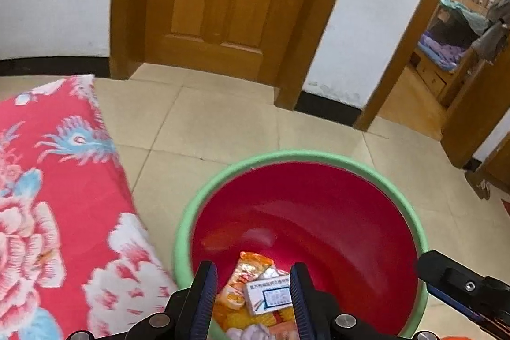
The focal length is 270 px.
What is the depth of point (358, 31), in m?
0.985
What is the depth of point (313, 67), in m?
1.157
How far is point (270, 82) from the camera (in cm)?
143.6
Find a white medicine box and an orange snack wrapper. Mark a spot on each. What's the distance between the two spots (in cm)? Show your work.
White medicine box: at (269, 296), depth ≈ 38.0 cm
Orange snack wrapper: at (249, 272), depth ≈ 40.7 cm
Difference across the image ≈ 4.2 cm
Depth difference = 40.7 - 38.0 = 2.7 cm
Distance = √(difference across the image² + depth difference²) = √(4.2² + 2.7²) = 5.0 cm
